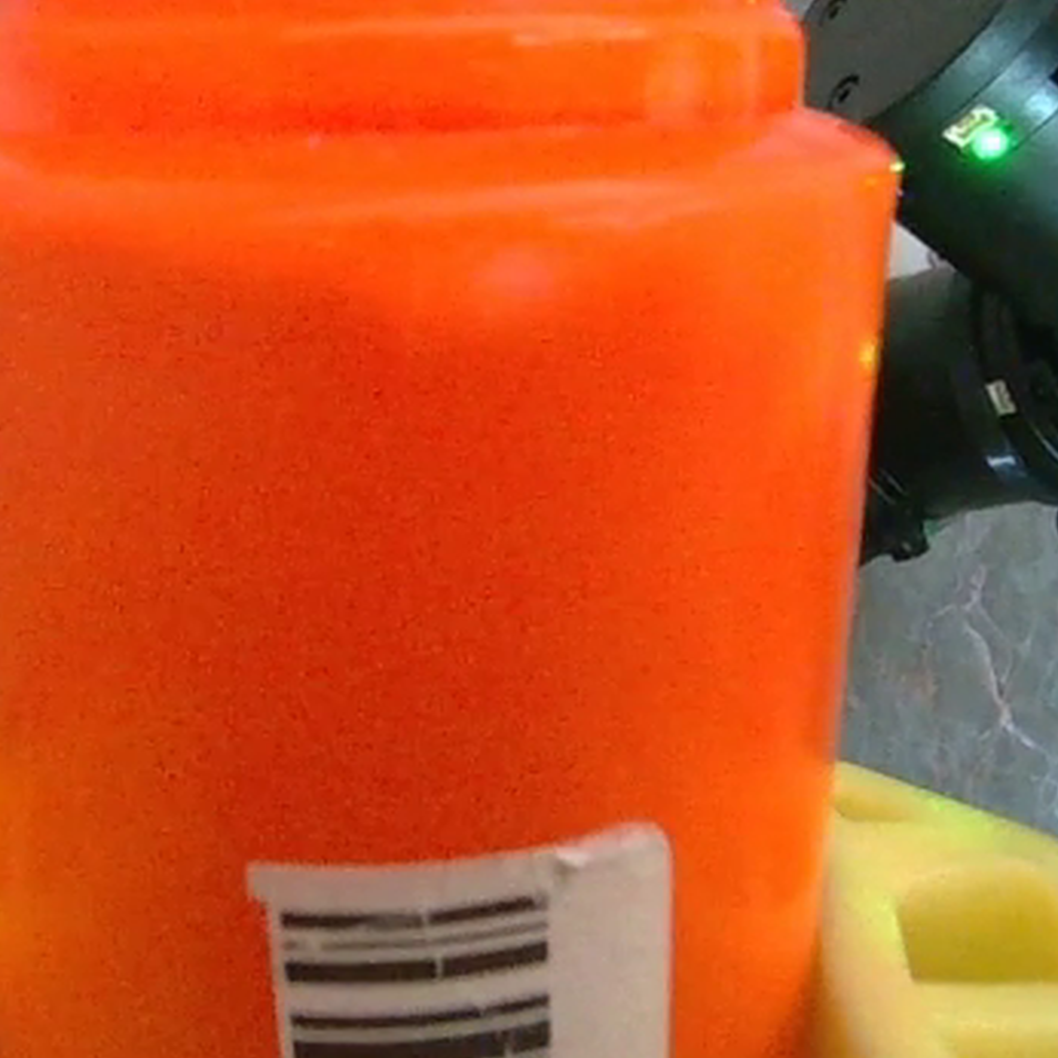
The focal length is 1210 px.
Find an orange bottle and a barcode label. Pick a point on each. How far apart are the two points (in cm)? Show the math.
Orange bottle: at (383, 249), depth ≈ 4.4 cm
Barcode label: at (506, 980), depth ≈ 5.2 cm
Gap in the image plane ≈ 3.1 cm
Depth gap = 5.2 − 4.4 = 0.8 cm
Distance = √(gap in the image plane² + depth gap²) = √(3.1² + 0.8²) = 3.2 cm
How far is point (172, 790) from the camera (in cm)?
5.1
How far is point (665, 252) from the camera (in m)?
0.05
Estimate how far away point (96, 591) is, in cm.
5.0
